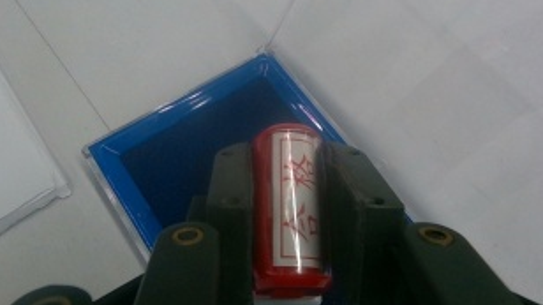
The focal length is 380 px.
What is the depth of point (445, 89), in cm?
18.3
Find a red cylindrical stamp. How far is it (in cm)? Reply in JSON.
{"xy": [291, 275], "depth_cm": 8.9}
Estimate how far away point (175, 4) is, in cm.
19.0
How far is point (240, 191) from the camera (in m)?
0.084
